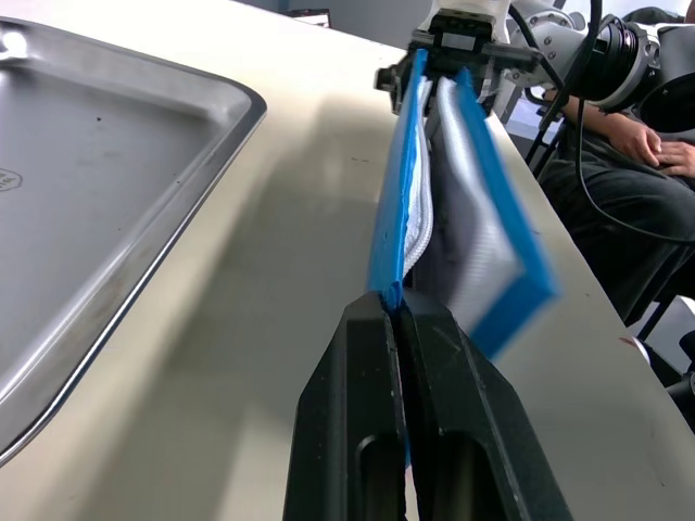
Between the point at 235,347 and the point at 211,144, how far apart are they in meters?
0.164

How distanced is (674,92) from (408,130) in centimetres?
30.3

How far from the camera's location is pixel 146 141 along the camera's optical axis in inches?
10.50

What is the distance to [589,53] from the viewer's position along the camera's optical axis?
1.003 feet

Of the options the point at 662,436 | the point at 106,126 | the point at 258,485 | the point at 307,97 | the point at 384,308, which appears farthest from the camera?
the point at 307,97

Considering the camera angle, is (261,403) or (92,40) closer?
(261,403)

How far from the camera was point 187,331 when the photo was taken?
0.160 m

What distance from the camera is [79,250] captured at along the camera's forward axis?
18.1 centimetres

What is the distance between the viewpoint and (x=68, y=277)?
16.8 cm

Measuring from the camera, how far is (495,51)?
251 mm

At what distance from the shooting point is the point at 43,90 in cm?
29.3

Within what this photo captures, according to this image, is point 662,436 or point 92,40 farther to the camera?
point 92,40

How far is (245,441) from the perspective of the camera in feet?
0.438

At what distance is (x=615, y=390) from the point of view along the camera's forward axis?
7.58 inches

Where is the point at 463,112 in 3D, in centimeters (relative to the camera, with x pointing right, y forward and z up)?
(4.7, 17.2, 6.0)

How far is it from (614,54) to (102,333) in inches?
15.16

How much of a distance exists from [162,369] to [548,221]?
0.888 feet

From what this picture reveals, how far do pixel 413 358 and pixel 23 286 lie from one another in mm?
162

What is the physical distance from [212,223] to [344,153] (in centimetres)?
13.6

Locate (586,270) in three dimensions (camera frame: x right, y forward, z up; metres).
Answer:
(0.153, 0.272, -0.006)

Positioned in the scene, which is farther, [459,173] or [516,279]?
[459,173]

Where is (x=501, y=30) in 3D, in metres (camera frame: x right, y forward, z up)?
(0.093, 0.257, 0.140)

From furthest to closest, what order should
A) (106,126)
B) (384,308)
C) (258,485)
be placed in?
(106,126) → (258,485) → (384,308)
